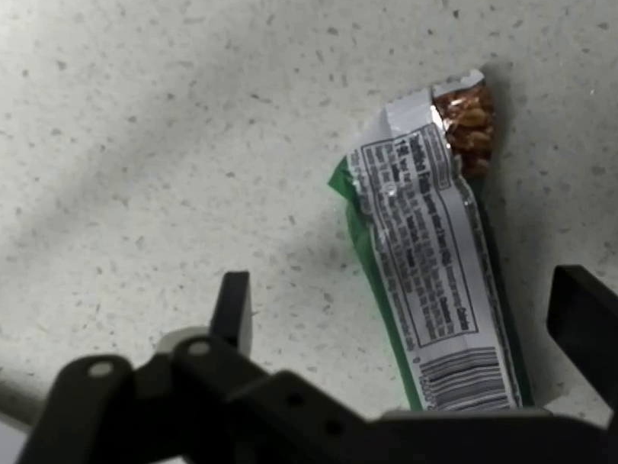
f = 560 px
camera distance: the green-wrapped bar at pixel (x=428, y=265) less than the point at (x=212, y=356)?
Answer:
no
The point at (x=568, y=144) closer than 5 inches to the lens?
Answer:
no
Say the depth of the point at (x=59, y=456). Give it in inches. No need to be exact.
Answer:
3
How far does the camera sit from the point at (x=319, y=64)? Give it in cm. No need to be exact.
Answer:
17
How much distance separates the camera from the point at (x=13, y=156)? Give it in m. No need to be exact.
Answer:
0.18
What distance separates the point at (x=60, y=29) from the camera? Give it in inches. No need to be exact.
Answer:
6
